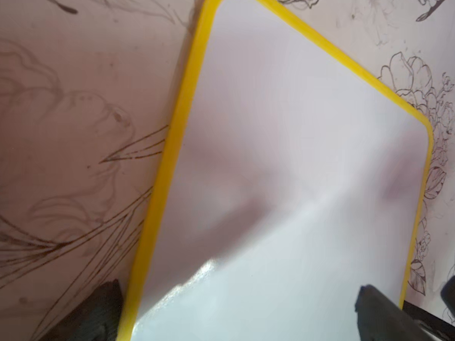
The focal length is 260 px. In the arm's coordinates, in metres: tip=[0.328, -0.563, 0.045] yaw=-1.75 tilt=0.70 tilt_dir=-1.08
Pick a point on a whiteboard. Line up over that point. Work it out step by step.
Whiteboard: pixel (284, 207)
Spot straight below the gripper: (211, 271)
Error right in the image ≈ 0.041 m
Error up in the image ≈ 0.022 m
Image right, in the arm's axes = (cos(yaw), sin(yaw)) = (cos(-1.75), sin(-1.75)) = (-0.178, -0.984)
Image up, in the arm's axes = (-sin(yaw), cos(yaw)) = (0.984, -0.178)
Move = error right × image right + error up × image up = 0.041 × (-0.178, -0.984) + 0.022 × (0.984, -0.178) = (0.014, -0.044) m
Goal = tip + move = (0.328, -0.563) + (0.014, -0.044) = (0.342, -0.607) m
Length of the move = √(0.014² + (-0.044)²) = 0.046 m
Already lined up (within 0.02 m)? 0.046 ≥ 0.02, so no
